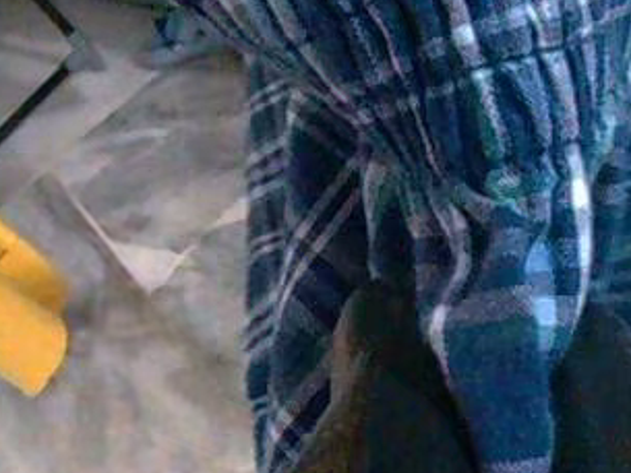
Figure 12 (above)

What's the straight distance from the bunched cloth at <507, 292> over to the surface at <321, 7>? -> 2.7 cm
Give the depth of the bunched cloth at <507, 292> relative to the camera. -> 6.3 cm
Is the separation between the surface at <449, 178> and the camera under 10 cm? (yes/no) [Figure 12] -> yes
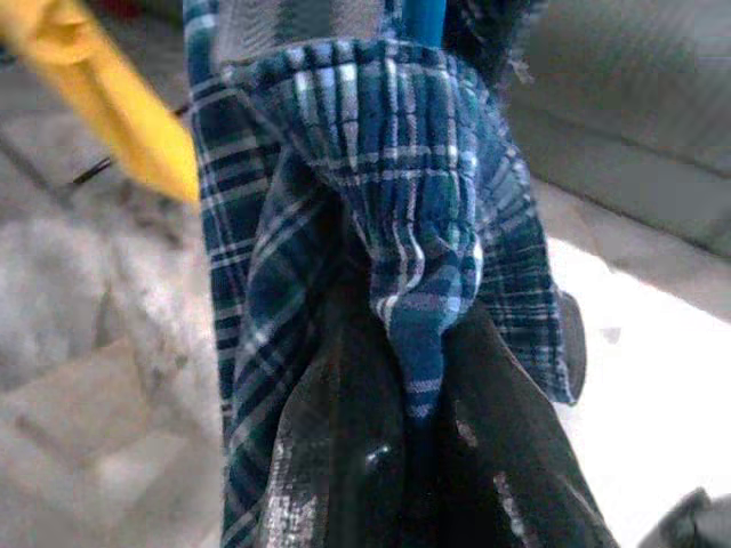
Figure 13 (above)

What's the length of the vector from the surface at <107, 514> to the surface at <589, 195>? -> 100.5 cm
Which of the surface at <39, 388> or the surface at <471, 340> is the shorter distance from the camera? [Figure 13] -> the surface at <471, 340>
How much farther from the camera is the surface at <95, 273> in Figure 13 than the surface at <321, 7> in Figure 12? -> 81.9 cm
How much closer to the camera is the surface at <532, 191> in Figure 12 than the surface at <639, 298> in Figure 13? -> 79.1 cm
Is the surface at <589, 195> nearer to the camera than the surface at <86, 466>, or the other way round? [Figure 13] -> the surface at <86, 466>
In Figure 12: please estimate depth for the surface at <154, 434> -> 87.2 cm
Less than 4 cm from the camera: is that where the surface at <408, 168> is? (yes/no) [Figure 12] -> no
